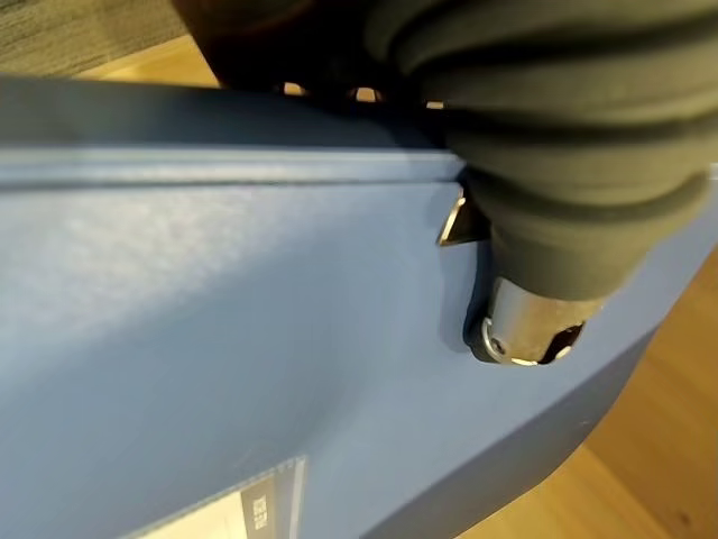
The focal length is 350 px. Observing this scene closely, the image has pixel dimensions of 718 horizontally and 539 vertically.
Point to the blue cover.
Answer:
(226, 338)

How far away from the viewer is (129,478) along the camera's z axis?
0.219 ft

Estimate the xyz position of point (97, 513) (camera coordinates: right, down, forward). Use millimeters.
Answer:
(-52, 44, 68)

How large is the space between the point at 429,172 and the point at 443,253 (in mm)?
19

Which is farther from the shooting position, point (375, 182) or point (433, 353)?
point (433, 353)

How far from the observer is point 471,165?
0.207 ft

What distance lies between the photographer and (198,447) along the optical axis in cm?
7.1

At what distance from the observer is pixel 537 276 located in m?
0.067

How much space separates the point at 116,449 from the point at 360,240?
5.7 centimetres

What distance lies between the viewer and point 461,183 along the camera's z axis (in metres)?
0.067

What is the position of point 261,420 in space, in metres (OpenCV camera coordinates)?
(-0.022, 0.028, 0.075)

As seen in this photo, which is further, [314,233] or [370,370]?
[370,370]

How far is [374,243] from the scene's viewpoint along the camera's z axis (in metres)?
0.066

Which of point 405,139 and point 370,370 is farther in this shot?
point 370,370

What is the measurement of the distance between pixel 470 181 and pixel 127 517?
0.096 metres

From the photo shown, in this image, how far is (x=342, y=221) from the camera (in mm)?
60

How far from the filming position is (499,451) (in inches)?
6.32

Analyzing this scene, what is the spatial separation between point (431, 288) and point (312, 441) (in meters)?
0.049
